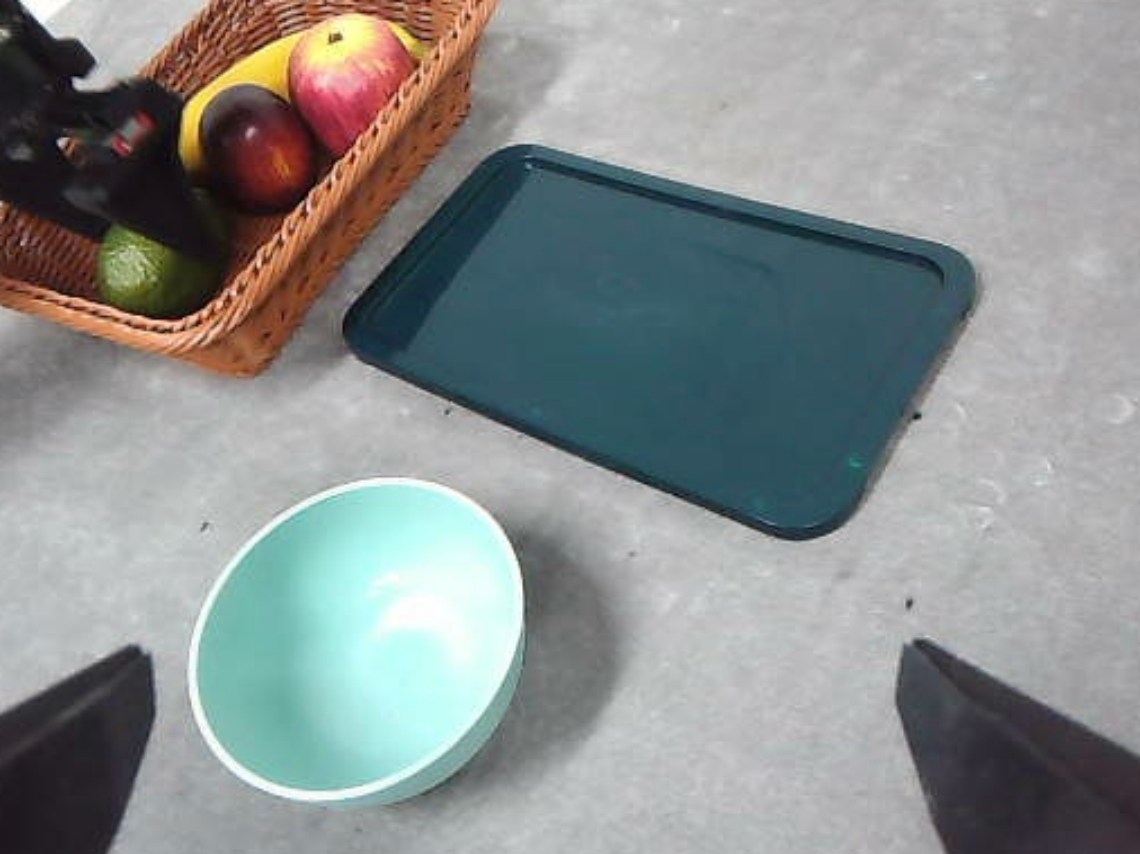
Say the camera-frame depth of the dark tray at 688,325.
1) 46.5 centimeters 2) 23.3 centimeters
1) 46.5 centimeters
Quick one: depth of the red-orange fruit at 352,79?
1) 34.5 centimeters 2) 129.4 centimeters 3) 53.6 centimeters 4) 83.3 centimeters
3) 53.6 centimeters
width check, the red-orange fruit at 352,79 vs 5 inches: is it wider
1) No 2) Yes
1) No
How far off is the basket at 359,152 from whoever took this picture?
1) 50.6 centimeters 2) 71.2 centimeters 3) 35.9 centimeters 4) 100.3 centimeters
1) 50.6 centimeters
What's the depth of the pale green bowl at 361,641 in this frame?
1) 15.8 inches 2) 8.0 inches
1) 15.8 inches
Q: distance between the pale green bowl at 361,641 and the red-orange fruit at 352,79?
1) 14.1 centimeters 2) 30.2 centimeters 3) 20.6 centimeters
2) 30.2 centimeters
